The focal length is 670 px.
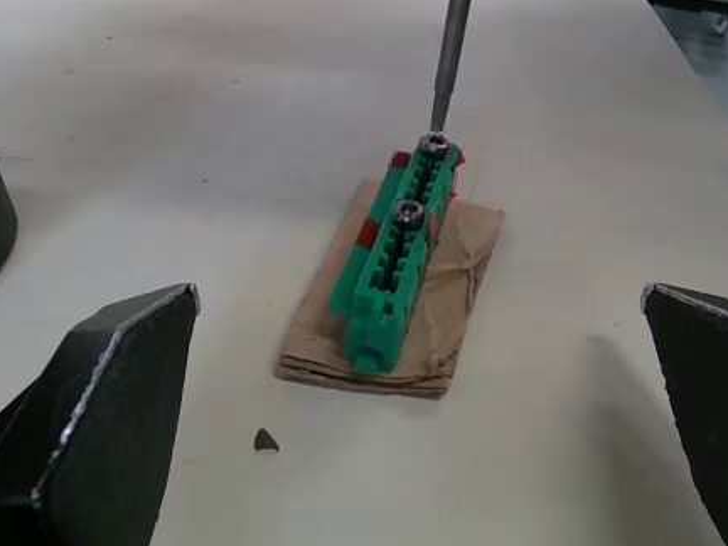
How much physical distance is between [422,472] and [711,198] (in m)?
0.095

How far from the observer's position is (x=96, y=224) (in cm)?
12.9

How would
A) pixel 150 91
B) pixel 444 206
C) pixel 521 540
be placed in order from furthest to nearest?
1. pixel 150 91
2. pixel 444 206
3. pixel 521 540

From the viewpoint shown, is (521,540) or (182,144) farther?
(182,144)

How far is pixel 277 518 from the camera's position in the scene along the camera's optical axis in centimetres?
9.1

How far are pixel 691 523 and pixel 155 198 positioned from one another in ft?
0.365

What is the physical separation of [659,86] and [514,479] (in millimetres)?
128

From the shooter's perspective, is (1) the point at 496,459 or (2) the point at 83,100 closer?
(1) the point at 496,459

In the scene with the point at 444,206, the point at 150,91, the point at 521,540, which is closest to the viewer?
the point at 521,540

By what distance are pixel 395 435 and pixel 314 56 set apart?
0.117m

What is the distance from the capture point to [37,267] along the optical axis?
0.121 metres

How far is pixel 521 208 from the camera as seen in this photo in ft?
0.453

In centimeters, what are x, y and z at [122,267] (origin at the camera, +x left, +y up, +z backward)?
(4.4, 0.1, -12.2)

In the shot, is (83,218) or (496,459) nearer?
(496,459)

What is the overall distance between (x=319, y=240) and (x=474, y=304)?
3.3cm

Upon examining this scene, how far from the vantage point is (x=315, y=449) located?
0.322ft

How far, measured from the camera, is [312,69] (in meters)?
0.175

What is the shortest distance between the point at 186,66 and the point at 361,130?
5.4 centimetres

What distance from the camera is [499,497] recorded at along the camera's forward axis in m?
0.094

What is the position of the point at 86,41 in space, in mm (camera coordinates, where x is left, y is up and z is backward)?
(77, 64, -181)

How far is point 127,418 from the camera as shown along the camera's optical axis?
71 millimetres

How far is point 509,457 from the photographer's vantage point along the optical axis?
0.323 feet

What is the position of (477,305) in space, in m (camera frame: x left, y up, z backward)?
(-0.020, -0.006, -0.119)
